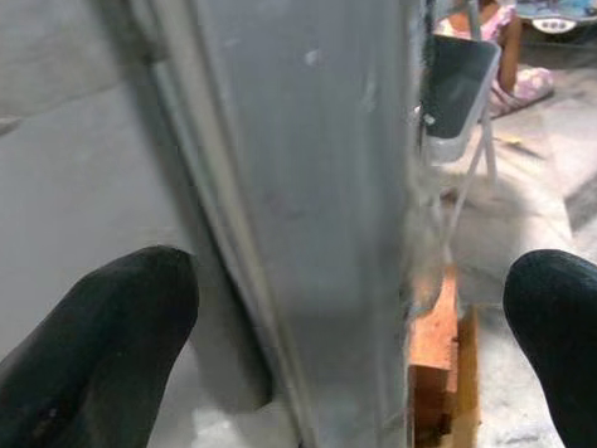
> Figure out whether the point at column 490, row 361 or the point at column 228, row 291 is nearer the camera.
point at column 228, row 291
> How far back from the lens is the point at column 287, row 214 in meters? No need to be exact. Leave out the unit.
0.09
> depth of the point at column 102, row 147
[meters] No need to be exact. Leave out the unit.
0.09
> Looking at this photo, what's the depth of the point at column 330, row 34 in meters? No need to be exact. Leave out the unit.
0.07
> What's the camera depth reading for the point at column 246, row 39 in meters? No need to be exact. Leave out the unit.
0.07
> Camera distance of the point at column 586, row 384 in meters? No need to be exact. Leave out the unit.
0.07
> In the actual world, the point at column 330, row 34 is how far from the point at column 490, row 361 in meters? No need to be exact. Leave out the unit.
0.93
